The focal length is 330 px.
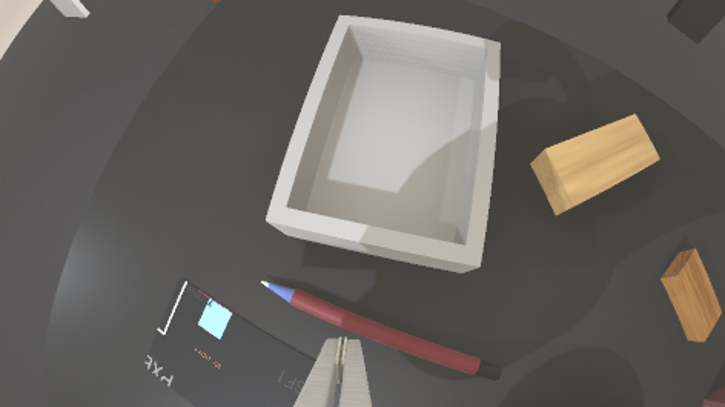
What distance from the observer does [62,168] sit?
125.1 cm

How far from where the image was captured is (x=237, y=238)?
0.148m

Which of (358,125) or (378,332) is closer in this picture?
(378,332)

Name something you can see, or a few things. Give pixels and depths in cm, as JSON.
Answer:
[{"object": "block", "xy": [593, 162], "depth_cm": 13.0}, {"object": "tray", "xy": [395, 145], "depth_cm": 15.3}, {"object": "pen", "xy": [387, 334], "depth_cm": 12.6}, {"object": "card", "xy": [228, 366], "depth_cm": 13.1}]

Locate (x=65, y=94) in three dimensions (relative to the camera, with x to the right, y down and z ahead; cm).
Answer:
(-184.5, -68.8, 141.0)

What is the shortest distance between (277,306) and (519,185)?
12.6cm

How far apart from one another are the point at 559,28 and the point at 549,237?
1.687 metres

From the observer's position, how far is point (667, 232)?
0.438 feet

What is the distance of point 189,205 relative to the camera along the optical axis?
0.509 ft

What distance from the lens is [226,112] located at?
16.9 centimetres

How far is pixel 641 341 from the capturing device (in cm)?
11.9

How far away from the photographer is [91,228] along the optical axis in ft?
0.513

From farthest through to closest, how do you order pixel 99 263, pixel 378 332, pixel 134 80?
pixel 134 80 → pixel 99 263 → pixel 378 332

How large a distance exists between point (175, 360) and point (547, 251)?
18.6 centimetres

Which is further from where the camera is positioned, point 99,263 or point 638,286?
point 99,263

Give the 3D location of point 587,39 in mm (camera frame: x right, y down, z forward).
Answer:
(1114, -836, 1260)

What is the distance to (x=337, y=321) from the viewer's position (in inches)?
5.07

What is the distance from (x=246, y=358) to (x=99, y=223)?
123mm
